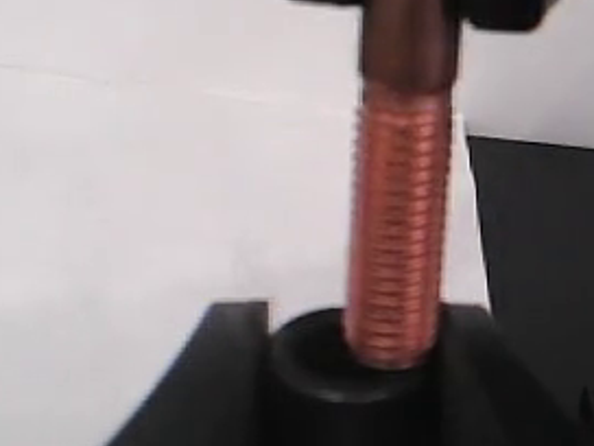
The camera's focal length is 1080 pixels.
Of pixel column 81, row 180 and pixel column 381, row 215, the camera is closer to pixel column 381, row 215.
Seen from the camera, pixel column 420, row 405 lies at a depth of 10 centimeters.
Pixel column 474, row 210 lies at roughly 64 centimeters from the camera.
